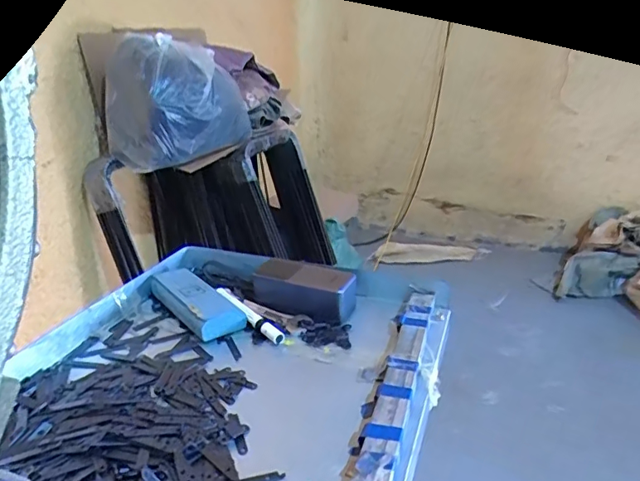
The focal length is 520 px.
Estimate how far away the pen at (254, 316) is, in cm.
65.4
